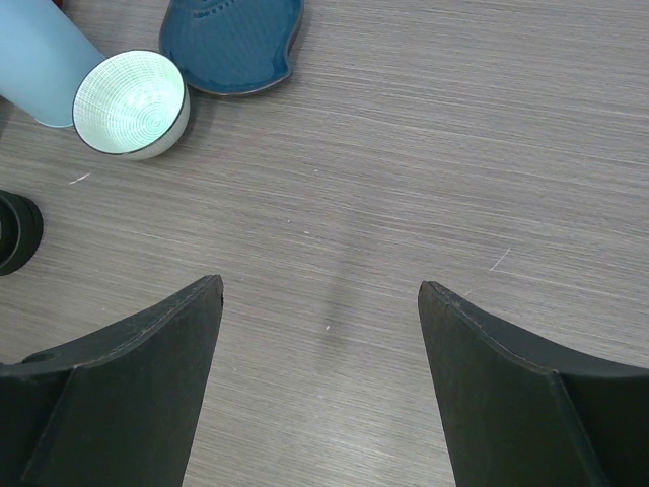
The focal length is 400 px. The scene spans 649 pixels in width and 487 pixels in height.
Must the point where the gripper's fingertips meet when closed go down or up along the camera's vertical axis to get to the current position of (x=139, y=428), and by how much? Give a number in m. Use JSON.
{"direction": "down", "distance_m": 0.022}

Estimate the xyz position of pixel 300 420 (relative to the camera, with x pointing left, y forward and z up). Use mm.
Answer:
(22, 340, -152)

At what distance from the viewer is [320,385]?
345 millimetres

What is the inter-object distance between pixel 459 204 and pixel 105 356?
0.344m

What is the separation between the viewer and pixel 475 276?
0.353 meters

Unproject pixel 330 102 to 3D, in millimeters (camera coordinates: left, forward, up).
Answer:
(-4, 412, 145)

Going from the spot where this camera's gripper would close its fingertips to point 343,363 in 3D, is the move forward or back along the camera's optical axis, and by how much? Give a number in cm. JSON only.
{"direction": "forward", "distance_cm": 19.8}

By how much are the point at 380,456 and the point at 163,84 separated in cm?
39.9

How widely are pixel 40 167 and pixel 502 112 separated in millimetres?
492

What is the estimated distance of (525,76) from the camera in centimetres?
39.5

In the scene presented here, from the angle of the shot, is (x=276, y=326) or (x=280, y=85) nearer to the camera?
(x=276, y=326)

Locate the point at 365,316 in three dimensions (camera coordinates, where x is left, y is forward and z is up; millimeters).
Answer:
(-35, 355, -65)

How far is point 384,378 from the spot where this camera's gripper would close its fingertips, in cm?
22.2

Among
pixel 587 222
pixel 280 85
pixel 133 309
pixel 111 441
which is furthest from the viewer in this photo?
pixel 280 85

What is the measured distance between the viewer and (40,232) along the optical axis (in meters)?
0.408

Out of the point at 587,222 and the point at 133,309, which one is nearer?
the point at 587,222

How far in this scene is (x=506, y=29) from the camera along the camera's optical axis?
41.1 centimetres

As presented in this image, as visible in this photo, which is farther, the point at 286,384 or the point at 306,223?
the point at 306,223

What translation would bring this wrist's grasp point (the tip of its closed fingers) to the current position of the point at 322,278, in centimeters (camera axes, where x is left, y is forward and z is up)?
(0.0, 21.8, -1.5)

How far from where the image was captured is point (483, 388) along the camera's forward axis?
90mm

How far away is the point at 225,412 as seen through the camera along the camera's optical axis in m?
0.348

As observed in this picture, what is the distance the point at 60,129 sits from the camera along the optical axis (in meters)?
0.441

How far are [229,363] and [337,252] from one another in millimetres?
141

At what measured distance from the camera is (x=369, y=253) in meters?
0.369

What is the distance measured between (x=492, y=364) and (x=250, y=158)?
0.358 meters

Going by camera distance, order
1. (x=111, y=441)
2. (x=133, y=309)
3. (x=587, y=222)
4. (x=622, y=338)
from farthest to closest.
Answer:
(x=133, y=309)
(x=587, y=222)
(x=622, y=338)
(x=111, y=441)

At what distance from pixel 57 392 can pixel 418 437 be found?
0.323 meters
